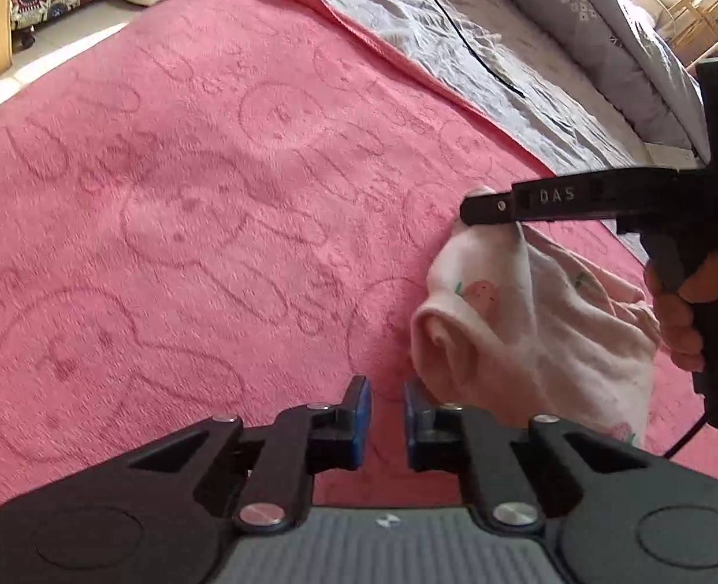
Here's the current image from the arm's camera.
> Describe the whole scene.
A camera looks down past a pair of dark gripper jaws at a pink fabric covered with outlined cartoon animals. On the right, a hand works a second black gripper at a pale pink cloth with a strawberry print. Rumpled grey bedding lies along the top right.
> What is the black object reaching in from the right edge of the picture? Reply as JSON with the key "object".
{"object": "hand-held gripper"}
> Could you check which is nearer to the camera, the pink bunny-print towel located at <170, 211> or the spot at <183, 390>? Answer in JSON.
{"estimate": "spot at <183, 390>"}
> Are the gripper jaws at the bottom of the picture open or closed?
Open
